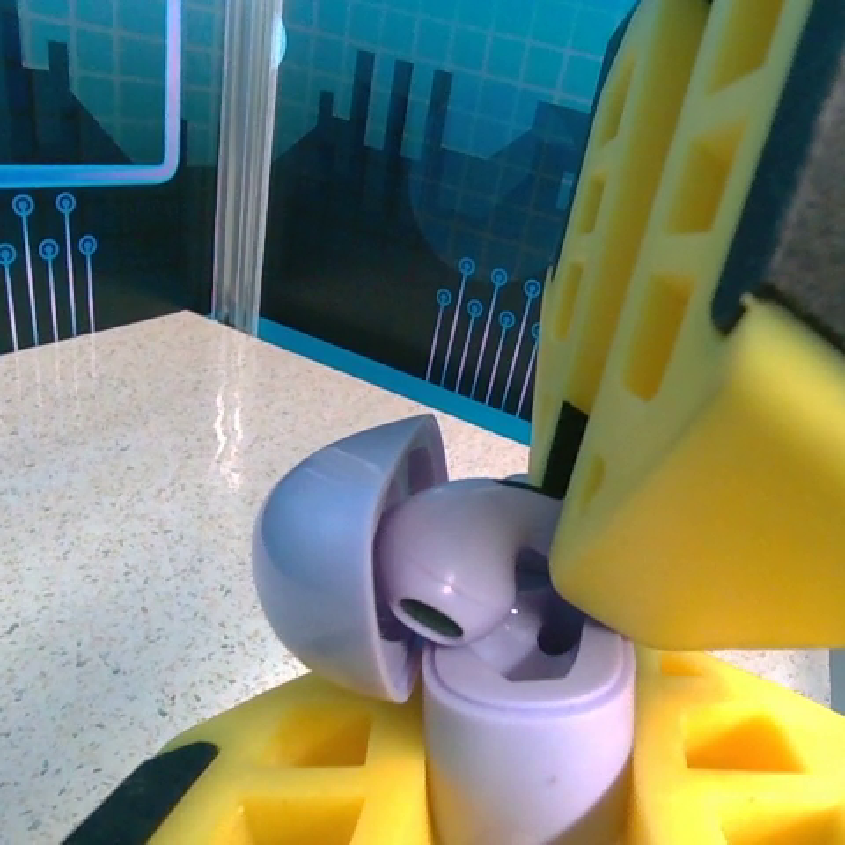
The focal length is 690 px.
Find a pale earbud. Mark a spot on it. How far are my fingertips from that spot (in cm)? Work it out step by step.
Where the fingertips would meet: at (530, 673), depth ~ 9.3 cm
Pale earbud: at (453, 541), depth ~ 6.3 cm
Ahead = object depth - fingertip depth = 6.3 - 9.3 = -3.0 cm
Right of the fingertips ~ -0.7 cm
Down from the fingertips ~ -2.3 cm
Straight-line distance = sqrt(ahead**2 + right**2 + down**2) = sqrt((-3.0)**2 + (-0.7)**2 + (-2.3)**2) = 3.8 cm
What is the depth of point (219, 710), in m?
0.331
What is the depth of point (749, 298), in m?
0.038
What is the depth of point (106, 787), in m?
0.288
